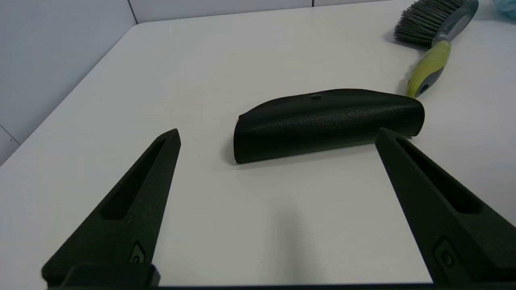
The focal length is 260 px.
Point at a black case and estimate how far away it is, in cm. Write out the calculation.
Position in the image: (305, 123)
Edge pixels: (234, 134), (421, 105)
Apparent size = √((421 − 234)² + (134 − 105)²) = 189 px
Actual size ≈ 16.8 cm
Distance = focal length × actual size ÷ apparent size = 260 × 16.8 ÷ 189 = 23.1 cm
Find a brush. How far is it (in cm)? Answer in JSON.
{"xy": [434, 19], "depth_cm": 37.0}
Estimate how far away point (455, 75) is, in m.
0.327
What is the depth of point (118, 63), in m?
0.449
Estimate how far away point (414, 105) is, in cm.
22.8
